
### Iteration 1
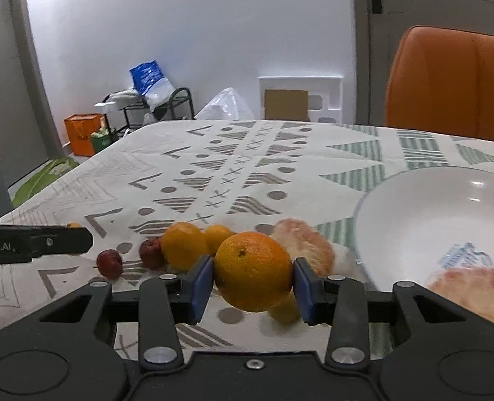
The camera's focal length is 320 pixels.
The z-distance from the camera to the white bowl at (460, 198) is 250 mm.
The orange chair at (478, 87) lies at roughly 544 mm from the camera.
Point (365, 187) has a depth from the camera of 311 mm.
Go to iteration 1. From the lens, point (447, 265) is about 209 mm away.

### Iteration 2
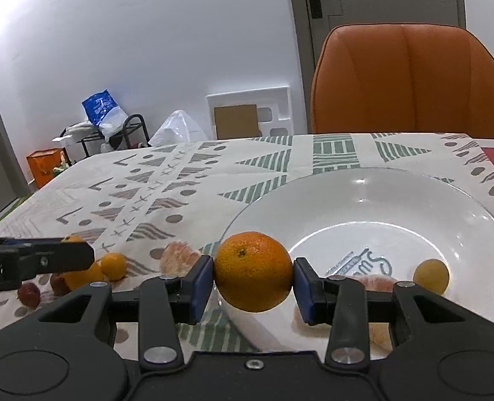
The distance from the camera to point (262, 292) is 122 mm.
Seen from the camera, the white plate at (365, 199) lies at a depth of 268 mm.
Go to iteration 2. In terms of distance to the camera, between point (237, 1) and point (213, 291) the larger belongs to point (237, 1).
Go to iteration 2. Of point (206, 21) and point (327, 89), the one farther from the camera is point (206, 21).
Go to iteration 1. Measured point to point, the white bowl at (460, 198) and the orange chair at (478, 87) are 498 mm apart.
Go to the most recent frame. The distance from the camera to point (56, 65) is 1844 mm.
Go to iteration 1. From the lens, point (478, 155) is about 344 mm away.
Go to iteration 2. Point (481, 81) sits 515 mm from the camera.
